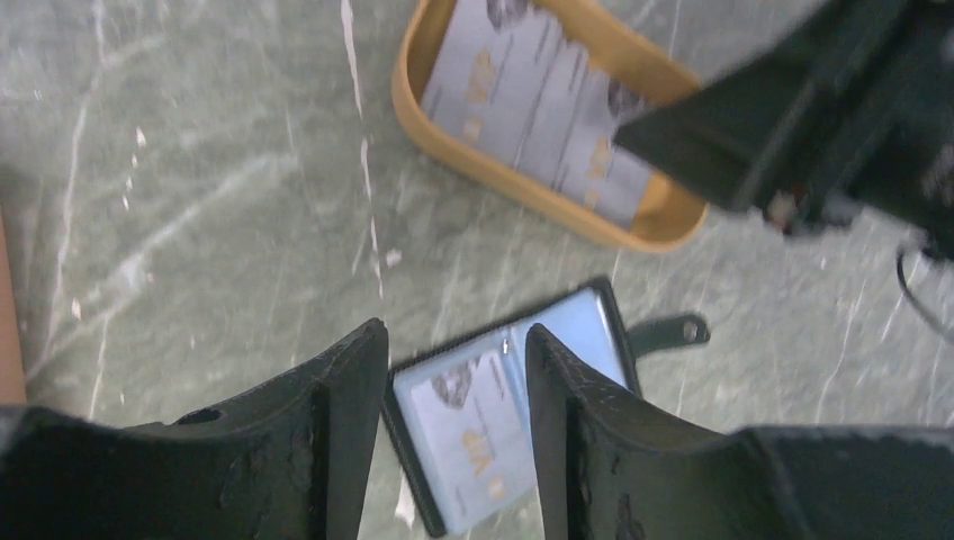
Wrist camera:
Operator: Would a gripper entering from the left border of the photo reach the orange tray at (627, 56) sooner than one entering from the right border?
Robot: no
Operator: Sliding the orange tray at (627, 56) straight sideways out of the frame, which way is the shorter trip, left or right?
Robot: right
